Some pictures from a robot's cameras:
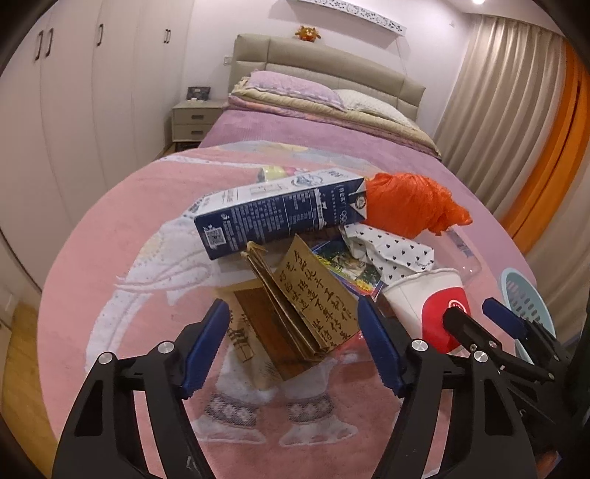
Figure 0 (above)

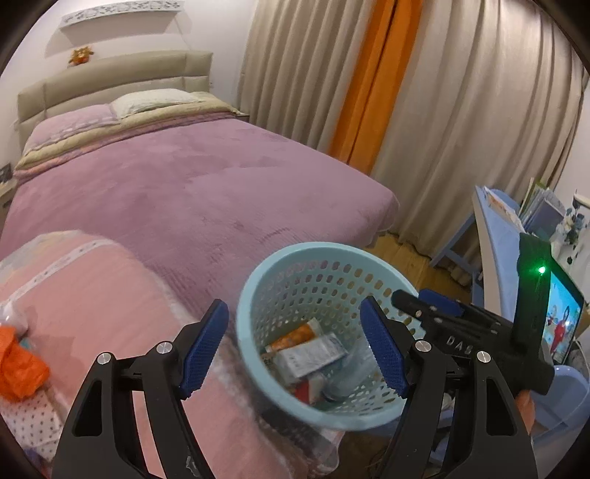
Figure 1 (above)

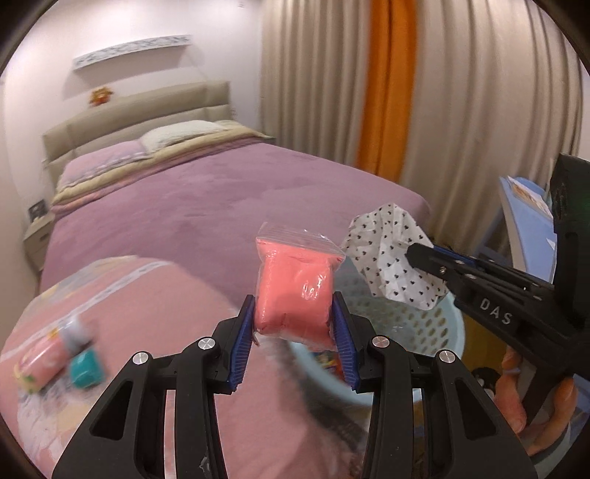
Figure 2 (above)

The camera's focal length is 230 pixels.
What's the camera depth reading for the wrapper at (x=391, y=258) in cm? 16.0
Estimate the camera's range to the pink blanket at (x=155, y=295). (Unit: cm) 25.7
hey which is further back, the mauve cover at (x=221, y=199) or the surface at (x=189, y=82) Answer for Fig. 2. surface at (x=189, y=82)
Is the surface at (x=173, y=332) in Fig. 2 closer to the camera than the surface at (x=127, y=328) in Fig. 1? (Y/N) N
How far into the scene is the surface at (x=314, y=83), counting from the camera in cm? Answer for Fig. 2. 162.9
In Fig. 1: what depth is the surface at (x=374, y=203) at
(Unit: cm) 91.9
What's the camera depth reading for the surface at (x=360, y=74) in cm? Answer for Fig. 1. 128.3
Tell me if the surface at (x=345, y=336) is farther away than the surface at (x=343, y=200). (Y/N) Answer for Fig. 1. N
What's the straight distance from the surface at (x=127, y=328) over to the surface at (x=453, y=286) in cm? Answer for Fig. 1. 190.9
